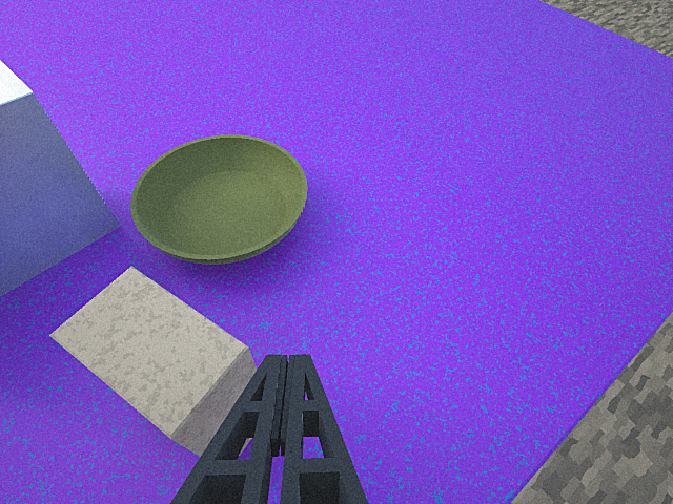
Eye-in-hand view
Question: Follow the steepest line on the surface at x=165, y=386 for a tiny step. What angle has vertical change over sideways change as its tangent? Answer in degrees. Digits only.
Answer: 0

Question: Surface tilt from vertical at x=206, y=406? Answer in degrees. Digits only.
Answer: 1

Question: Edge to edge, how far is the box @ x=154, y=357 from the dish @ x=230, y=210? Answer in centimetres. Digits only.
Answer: 4.4

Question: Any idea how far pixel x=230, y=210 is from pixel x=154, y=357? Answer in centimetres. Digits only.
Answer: 16.0

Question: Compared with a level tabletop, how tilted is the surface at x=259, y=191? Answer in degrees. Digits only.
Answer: 0

